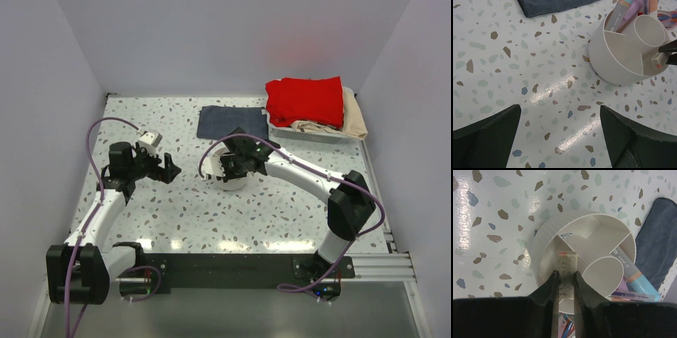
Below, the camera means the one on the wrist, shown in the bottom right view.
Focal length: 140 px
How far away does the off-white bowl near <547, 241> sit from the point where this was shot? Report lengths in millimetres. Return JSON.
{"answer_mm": 156}
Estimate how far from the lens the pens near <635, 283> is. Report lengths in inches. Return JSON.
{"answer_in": 7.7}
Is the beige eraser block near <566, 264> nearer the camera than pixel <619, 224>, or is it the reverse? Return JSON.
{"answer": "beige eraser block near <566, 264>"}
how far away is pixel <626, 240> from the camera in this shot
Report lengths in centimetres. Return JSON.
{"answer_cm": 20.0}
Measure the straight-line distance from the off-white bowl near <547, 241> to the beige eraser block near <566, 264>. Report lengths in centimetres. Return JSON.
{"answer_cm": 3.9}
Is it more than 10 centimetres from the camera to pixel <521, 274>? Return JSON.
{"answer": true}
